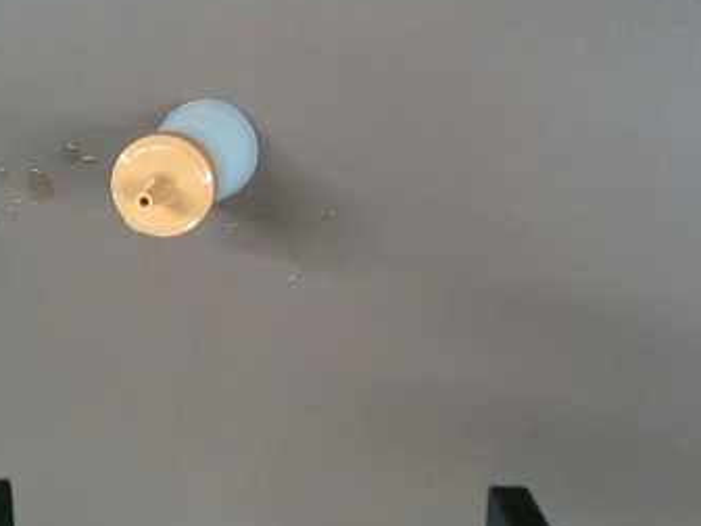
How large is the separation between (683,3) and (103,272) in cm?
44.8

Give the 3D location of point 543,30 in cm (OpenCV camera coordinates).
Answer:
(13.2, -16.0, 55.0)

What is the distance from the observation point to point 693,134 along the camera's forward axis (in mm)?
571

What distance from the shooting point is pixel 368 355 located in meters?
0.606

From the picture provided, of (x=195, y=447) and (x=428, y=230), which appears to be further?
(x=195, y=447)

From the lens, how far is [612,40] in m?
0.553

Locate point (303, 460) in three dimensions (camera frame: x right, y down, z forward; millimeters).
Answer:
(-36, 150, 626)

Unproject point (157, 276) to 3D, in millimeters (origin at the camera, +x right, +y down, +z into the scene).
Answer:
(-141, 10, 587)

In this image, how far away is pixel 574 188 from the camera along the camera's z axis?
0.578 m

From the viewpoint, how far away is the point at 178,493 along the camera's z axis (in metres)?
0.631

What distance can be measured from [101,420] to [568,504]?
363mm

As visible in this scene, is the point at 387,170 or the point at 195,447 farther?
the point at 195,447

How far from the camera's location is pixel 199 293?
1.937 ft

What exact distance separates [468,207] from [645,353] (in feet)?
0.568

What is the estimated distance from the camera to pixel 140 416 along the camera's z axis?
0.614 meters

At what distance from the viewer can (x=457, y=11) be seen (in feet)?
1.787

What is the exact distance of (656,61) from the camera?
0.557m

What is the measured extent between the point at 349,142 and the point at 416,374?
0.589ft

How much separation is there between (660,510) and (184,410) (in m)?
0.372

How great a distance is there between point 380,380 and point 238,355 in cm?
10.7
